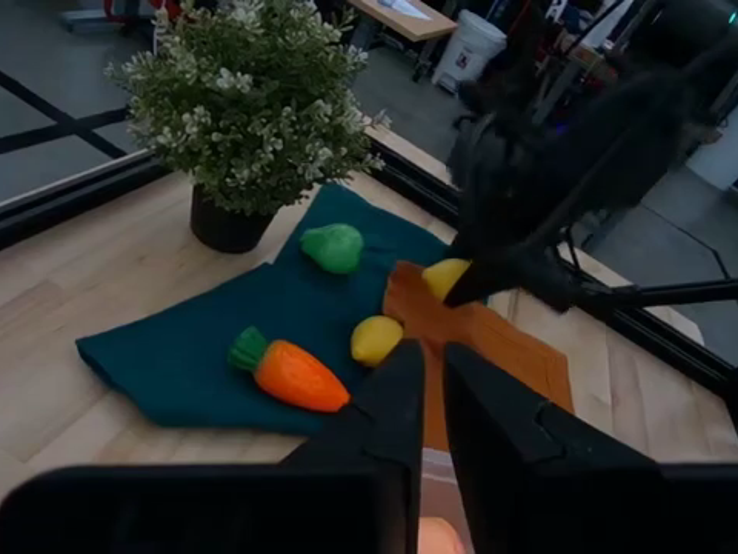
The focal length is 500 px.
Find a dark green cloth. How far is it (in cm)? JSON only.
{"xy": [157, 359], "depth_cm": 33.1}
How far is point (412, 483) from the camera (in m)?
0.07
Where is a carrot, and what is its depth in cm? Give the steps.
Position in the image: (294, 377)
Opposite edges: (275, 395), (304, 350)
Apparent size = √((304 - 275)² + (395 - 350)²) = 54 px
True size ≈ 3.7 cm
Depth = focal length · true size / apparent size = 500 · 3.7 / 54 = 34.3 cm
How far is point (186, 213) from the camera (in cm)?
47.1
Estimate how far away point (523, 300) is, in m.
0.63
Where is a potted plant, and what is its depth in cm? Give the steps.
Position in the image: (252, 122)
Opposite edges: (161, 157), (341, 44)
Apparent size = √((341 - 161)² + (157 - 44)²) = 213 px
True size ≈ 14.9 cm
Depth = focal length · true size / apparent size = 500 · 14.9 / 213 = 35.0 cm
